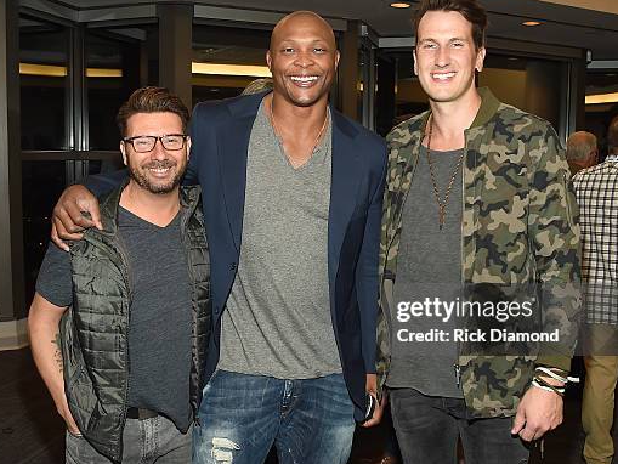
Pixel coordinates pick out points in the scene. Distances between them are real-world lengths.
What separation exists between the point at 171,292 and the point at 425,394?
2.39 feet

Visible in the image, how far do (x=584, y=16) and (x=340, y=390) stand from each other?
7154mm

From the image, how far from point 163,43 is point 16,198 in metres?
1.99

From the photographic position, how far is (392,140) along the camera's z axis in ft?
7.81

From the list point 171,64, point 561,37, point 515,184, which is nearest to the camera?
point 515,184

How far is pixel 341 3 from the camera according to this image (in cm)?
773

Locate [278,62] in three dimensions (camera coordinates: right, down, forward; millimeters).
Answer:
(-84, -468, 2267)

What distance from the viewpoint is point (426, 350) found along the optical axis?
218 cm

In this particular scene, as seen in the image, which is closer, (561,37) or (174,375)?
(174,375)

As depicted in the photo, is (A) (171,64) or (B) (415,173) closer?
(B) (415,173)

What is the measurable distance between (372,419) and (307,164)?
77 centimetres

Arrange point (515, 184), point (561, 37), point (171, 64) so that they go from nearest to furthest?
point (515, 184) < point (171, 64) < point (561, 37)

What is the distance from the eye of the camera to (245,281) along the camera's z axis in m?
2.27

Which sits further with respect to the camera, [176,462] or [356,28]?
[356,28]

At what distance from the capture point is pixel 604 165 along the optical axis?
4.11 meters

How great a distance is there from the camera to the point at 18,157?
23.5 ft

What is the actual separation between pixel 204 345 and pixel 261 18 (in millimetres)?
6483

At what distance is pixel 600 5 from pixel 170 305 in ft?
23.5

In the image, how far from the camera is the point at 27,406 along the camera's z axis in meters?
5.32

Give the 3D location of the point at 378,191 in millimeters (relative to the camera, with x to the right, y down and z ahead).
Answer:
(197, -116, 2334)

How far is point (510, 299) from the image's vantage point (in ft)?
6.87

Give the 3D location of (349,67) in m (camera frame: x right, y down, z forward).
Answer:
(0.43, -1.76, 8.76)

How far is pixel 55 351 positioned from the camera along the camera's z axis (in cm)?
220
